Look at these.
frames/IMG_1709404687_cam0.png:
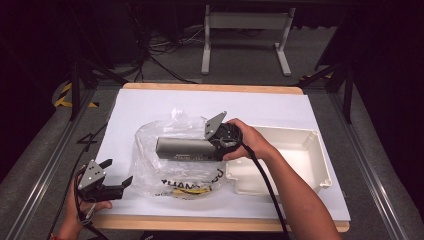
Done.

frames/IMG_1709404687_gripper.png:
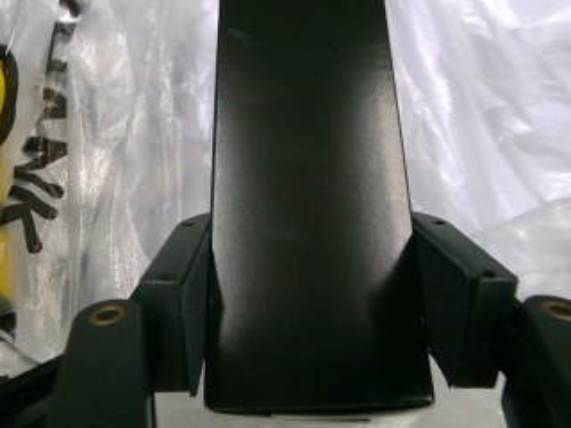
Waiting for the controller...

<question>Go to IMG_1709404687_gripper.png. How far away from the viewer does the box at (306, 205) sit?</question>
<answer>3.6in</answer>
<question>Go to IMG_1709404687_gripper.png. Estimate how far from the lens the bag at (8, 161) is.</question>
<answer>5.8in</answer>
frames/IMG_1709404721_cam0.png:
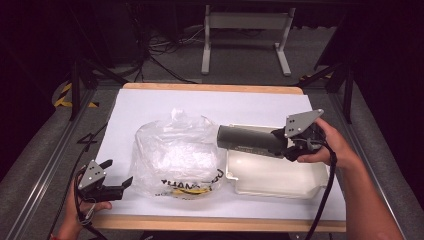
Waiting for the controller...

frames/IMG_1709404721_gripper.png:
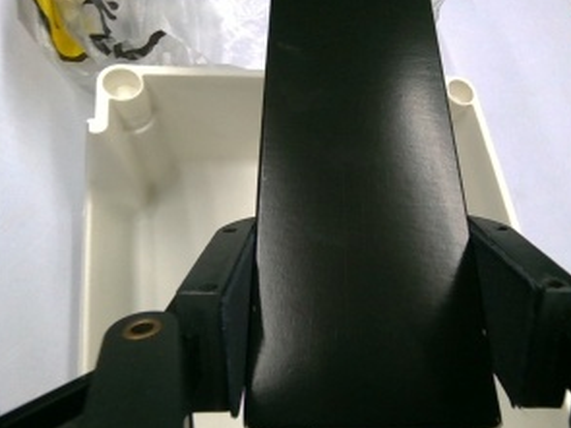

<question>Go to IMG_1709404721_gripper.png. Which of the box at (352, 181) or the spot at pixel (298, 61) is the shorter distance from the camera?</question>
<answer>The box at (352, 181)</answer>
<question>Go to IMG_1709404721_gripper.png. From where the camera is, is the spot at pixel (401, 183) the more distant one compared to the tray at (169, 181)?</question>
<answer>No</answer>
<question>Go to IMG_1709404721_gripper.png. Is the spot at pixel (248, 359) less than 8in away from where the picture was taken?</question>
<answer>Yes</answer>
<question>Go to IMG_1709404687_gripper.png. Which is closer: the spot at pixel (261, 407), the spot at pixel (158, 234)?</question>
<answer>The spot at pixel (261, 407)</answer>
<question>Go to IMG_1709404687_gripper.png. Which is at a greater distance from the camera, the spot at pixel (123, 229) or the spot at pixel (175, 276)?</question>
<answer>The spot at pixel (123, 229)</answer>
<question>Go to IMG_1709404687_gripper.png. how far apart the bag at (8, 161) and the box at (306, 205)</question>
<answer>5.1in</answer>
